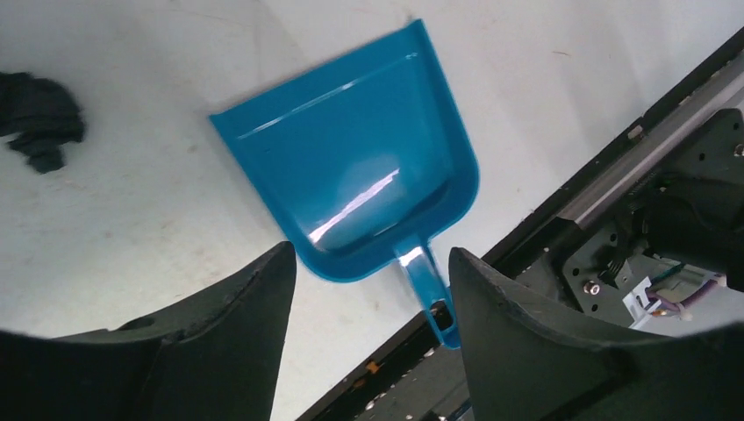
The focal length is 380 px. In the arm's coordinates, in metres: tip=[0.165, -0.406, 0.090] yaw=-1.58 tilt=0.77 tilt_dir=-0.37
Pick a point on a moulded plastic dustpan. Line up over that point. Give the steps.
Moulded plastic dustpan: at (347, 142)
Where the gripper would land: (328, 220)
Offset right in the picture ≈ 0.012 m
Offset up in the picture ≈ 0.045 m
Picture right, in the arm's axes = (cos(yaw), sin(yaw)) = (cos(-1.58), sin(-1.58)) = (-0.009, -1.000)
Picture up, in the arm's axes = (-sin(yaw), cos(yaw)) = (1.000, -0.009)
Move = offset right × picture right + offset up × picture up = 0.012 × (-0.009, -1.000) + 0.045 × (1.000, -0.009) = (0.045, -0.012) m
Target = tip + move = (0.165, -0.406) + (0.045, -0.012) = (0.210, -0.418) m
Length of the move = √(0.045² + (-0.012)²) = 0.047 m
Lined up to begin with (within 0.02 m)? 0.047 ≥ 0.02, so no
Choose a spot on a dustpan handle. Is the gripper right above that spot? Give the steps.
Dustpan handle: at (417, 262)
Where the gripper would land: (328, 220)
Offset right in the picture ≈ 0.048 m
Offset up in the picture ≈ -0.025 m
Picture right, in the arm's axes = (cos(yaw), sin(yaw)) = (cos(-1.58), sin(-1.58)) = (-0.009, -1.000)
Picture up, in the arm's axes = (-sin(yaw), cos(yaw)) = (1.000, -0.009)
Move = offset right × picture right + offset up × picture up = 0.048 × (-0.009, -1.000) + (-0.025) × (1.000, -0.009) = (-0.025, -0.048) m
Target = tip + move = (0.165, -0.406) + (-0.025, -0.048) = (0.140, -0.454) m
Length of the move = √((-0.025)² + (-0.048)²) = 0.054 m
Lined up (within 0.02 m)? 0.054 ≥ 0.02, so no
